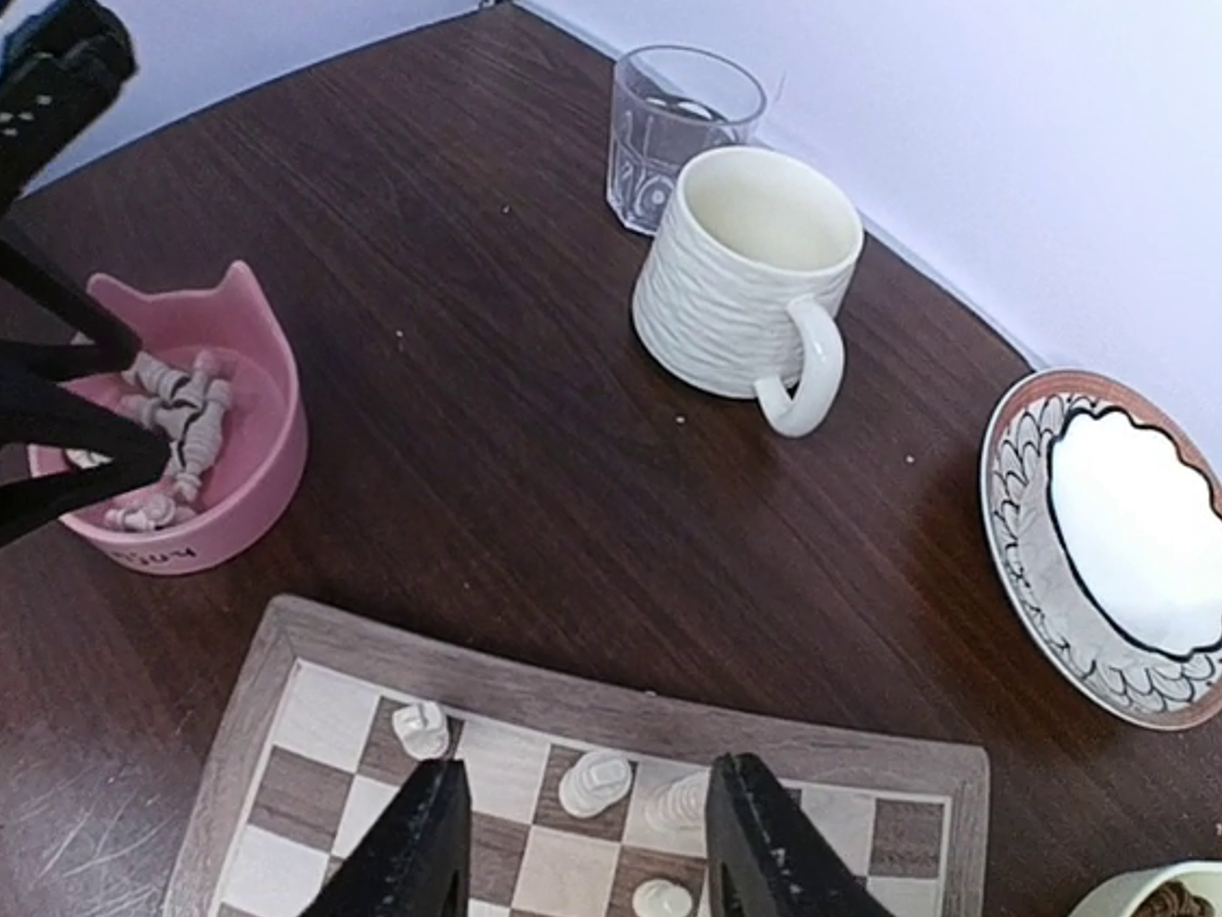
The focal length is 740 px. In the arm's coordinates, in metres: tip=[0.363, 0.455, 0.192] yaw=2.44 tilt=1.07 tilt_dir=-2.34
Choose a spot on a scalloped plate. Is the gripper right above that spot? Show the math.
Scalloped plate: at (1142, 547)
Where the gripper would land: (537, 847)
Offset right in the image ≈ 0.318 m
Offset up in the image ≈ 0.112 m
Image right, in the arm's axes = (cos(yaw), sin(yaw)) = (cos(2.44), sin(2.44)) = (-0.764, 0.645)
Image up, in the arm's axes = (-sin(yaw), cos(yaw)) = (-0.645, -0.764)
Move = offset right × image right + offset up × image up = 0.318 × (-0.764, 0.645) + 0.112 × (-0.645, -0.764) = (-0.315, 0.120) m
Goal = tip + move = (0.363, 0.455) + (-0.315, 0.120) = (0.048, 0.575) m
Length of the move = √((-0.315)² + 0.120²) = 0.337 m
Lined up (within 0.02 m)? 0.337 ≥ 0.02, so no
